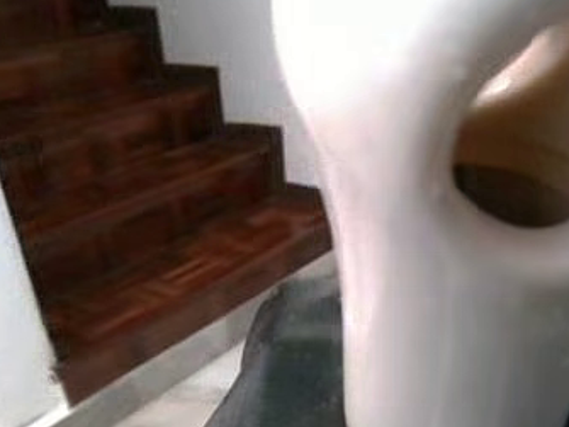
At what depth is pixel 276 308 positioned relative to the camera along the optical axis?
0.08 metres

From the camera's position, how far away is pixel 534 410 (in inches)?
2.12

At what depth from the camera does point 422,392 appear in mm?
54

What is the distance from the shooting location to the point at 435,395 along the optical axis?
0.175ft

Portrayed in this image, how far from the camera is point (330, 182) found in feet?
0.18

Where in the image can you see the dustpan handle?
(469, 254)

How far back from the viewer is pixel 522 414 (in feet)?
0.18

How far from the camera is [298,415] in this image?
0.207ft

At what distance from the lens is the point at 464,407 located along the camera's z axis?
53mm
